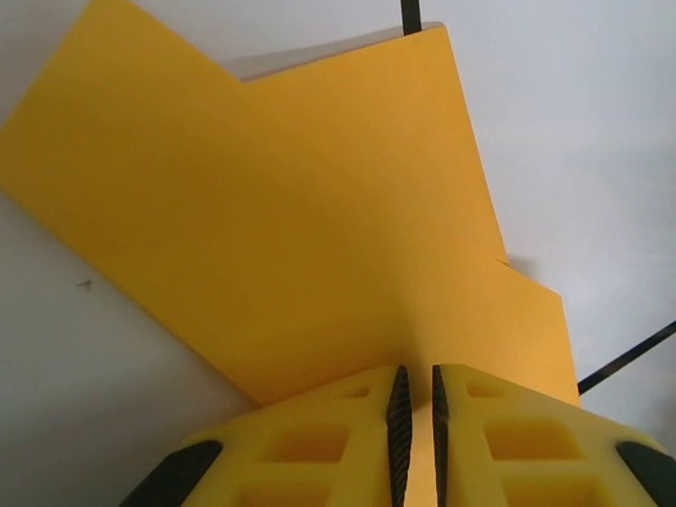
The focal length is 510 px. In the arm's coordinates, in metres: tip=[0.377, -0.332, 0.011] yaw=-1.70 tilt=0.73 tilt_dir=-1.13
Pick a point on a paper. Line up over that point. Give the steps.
Paper: pixel (298, 235)
Going straight down, the gripper lands at: (416, 385)
Gap right in the picture ≈ -0.023 m
Gap up in the picture ≈ 0.030 m
Picture right, in the arm's axes = (cos(yaw), sin(yaw)) = (cos(-1.70), sin(-1.70)) = (-0.129, -0.992)
Picture up, in the arm's axes = (-sin(yaw), cos(yaw)) = (0.992, -0.129)
Move = gap right × picture right + gap up × picture up = -0.023 × (-0.129, -0.992) + 0.030 × (0.992, -0.129) = (0.033, 0.019) m
Goal = tip + move = (0.377, -0.332) + (0.033, 0.019) = (0.410, -0.313) m
Distance to move = √(0.033² + 0.019²) = 0.038 m
Lined up before moving (within 0.02 m)? 0.038 ≥ 0.02, so no
